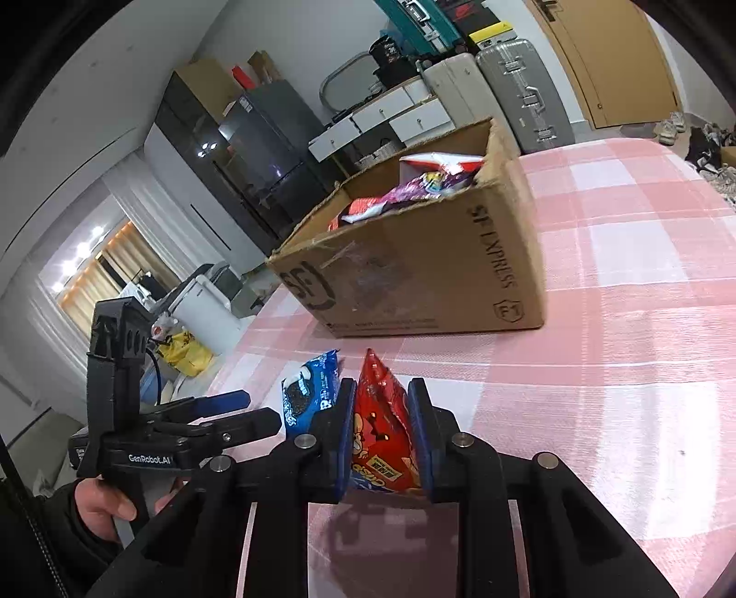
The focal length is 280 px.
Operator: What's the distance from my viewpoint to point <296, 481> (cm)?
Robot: 5.9
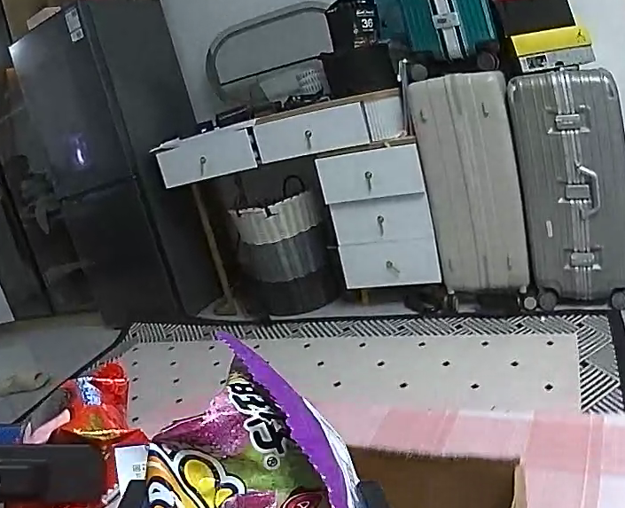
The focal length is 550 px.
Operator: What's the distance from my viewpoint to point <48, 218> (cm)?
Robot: 256.1
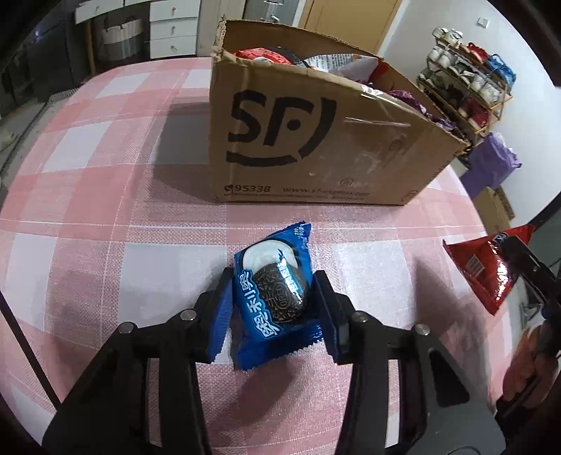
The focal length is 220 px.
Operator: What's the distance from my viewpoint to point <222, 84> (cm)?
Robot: 7.7
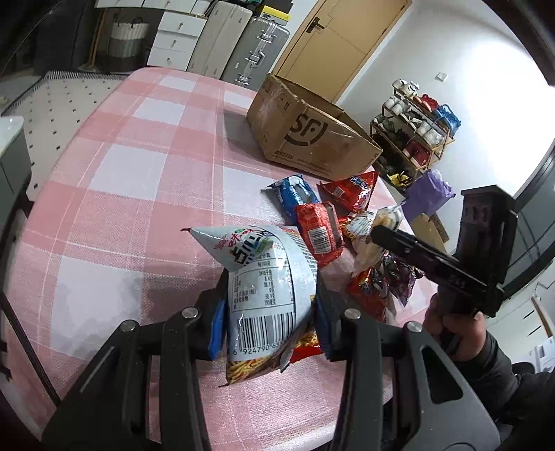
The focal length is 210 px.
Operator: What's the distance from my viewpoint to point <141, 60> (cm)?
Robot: 121.3
